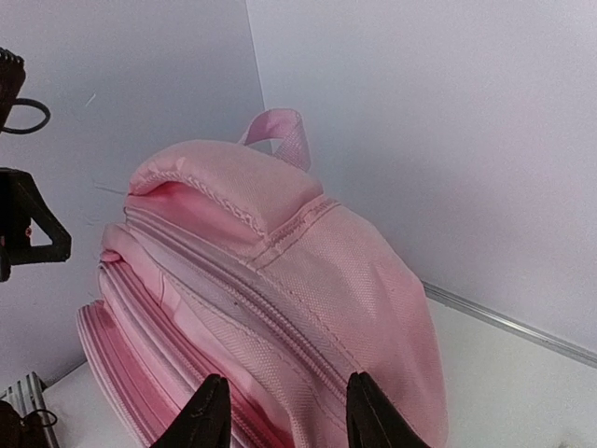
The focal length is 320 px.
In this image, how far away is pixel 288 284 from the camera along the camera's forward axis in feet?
0.405

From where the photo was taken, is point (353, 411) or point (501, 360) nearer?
point (353, 411)

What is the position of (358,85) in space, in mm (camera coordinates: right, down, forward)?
(119, -247, 527)

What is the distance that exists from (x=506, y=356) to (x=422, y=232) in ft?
0.928

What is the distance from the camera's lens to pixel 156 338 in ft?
0.486

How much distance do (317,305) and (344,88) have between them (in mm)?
521

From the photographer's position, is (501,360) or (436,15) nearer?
(436,15)

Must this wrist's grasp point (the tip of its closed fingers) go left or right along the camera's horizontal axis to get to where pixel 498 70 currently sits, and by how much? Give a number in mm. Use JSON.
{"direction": "right", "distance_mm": 285}

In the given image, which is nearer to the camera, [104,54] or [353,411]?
[353,411]

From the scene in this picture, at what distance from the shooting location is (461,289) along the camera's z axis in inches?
22.42

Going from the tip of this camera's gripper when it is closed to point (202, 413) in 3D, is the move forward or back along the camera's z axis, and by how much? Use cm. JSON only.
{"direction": "back", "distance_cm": 2.8}

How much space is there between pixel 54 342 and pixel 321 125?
708 mm

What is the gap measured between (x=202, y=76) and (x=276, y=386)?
63.8cm

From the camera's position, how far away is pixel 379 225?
2.141ft

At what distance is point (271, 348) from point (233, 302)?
0.93 inches

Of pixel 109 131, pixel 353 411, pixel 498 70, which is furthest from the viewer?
pixel 109 131

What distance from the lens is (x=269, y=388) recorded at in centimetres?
10.8

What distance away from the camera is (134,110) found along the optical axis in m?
0.520

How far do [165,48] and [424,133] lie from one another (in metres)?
0.497

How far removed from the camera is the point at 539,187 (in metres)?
0.379

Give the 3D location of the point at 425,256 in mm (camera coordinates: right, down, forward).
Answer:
(266, 63, 599)

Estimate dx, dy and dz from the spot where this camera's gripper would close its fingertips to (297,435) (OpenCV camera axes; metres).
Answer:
(0.000, 0.028, 0.009)

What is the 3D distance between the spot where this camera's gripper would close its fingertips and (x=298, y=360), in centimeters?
1.8

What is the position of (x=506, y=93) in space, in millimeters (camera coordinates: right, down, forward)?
(300, -183, 356)

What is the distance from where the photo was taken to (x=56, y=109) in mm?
412

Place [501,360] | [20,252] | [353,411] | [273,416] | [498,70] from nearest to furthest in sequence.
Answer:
[353,411] → [273,416] → [20,252] → [498,70] → [501,360]

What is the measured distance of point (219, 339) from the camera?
122 millimetres
